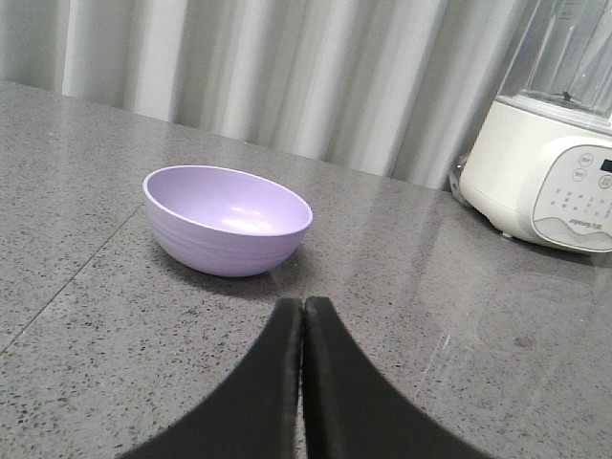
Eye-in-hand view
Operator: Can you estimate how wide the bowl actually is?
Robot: 119 mm.
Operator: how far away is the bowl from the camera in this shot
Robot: 439 mm.
